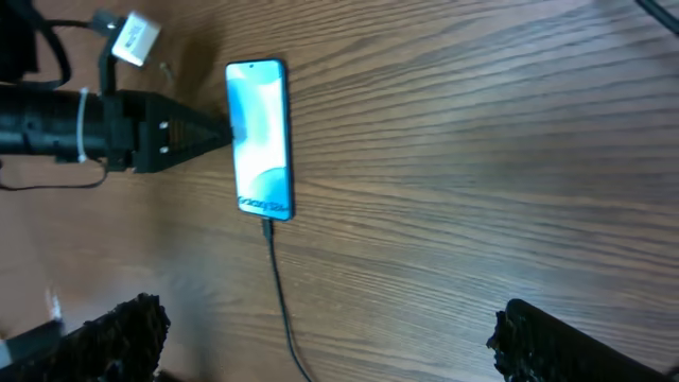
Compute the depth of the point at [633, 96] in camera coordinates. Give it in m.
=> 0.198 m.
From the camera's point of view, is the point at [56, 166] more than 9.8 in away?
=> Yes.
